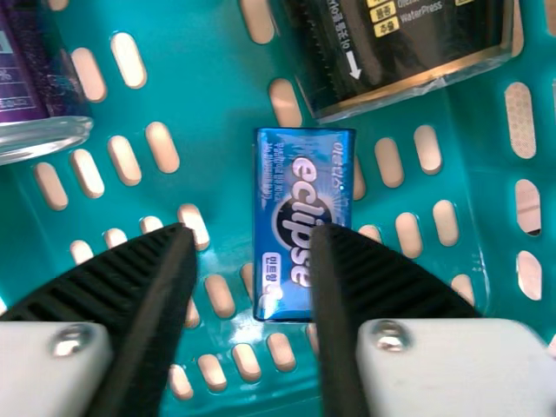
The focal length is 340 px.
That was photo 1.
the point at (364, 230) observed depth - 155mm
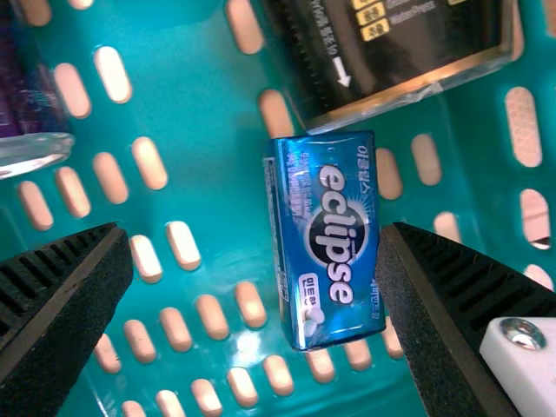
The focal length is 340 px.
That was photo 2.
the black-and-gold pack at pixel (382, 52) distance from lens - 76mm
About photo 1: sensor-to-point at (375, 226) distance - 155mm
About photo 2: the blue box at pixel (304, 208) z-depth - 115mm
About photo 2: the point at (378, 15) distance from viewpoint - 74mm
